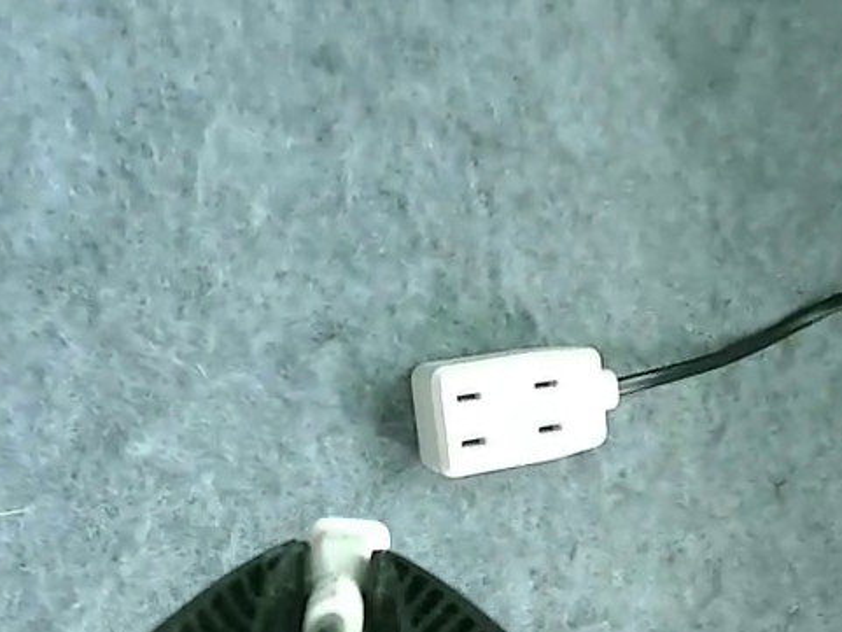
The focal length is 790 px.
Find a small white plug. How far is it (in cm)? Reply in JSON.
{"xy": [517, 407], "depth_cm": 20.5}
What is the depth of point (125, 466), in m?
0.197
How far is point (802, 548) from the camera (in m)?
0.264
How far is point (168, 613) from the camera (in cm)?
20.5
